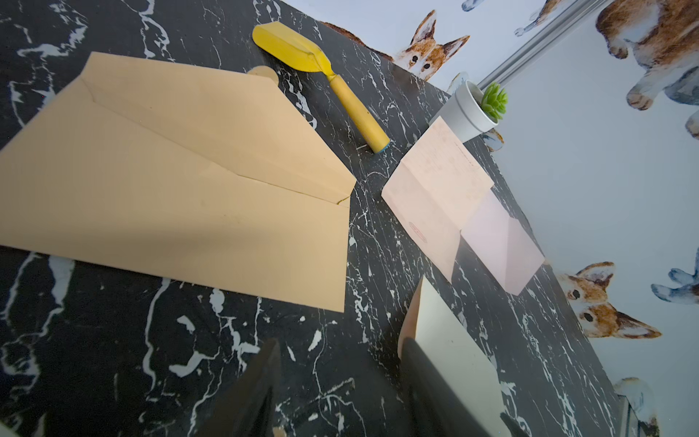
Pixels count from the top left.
Query: What is the distance that the fingertips are from the yellow shovel seen at (277, 40)?
Result: approx. 30 cm
Query: To aim at the paper seen at (171, 173), where should the TCP go, across and up or down?
Result: 12 cm to the left, 3 cm up
Query: How far forward, along the gripper's axis, is the paper seen at (171, 173) from the tips of the jaws?
Result: approx. 10 cm
